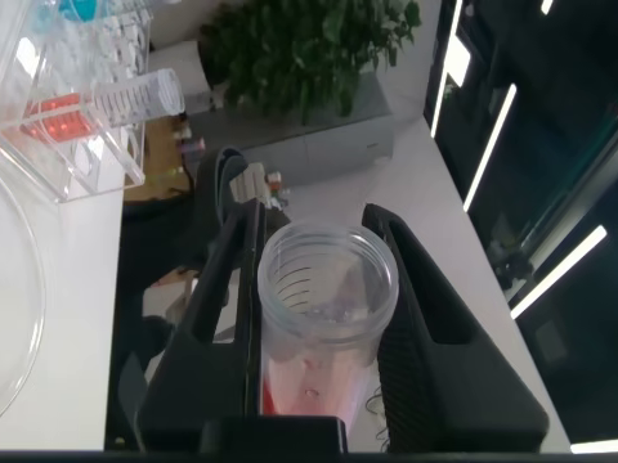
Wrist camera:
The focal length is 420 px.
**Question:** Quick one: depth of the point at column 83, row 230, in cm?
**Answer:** 35 centimetres

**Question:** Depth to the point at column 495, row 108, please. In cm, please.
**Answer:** 444 centimetres

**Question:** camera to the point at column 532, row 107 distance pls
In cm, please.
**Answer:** 400 centimetres

